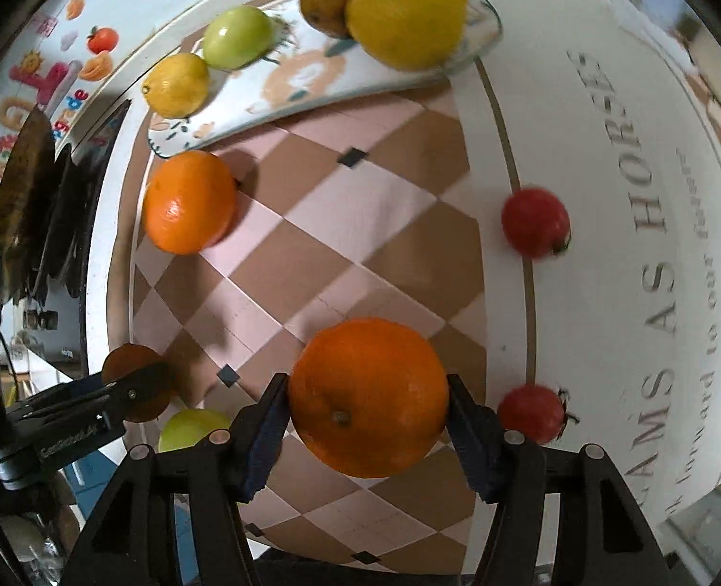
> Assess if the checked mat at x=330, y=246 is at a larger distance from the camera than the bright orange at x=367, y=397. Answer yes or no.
Yes
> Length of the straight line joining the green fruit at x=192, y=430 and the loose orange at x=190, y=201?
Approx. 11.6 centimeters
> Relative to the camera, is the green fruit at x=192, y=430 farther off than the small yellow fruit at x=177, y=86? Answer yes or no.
No
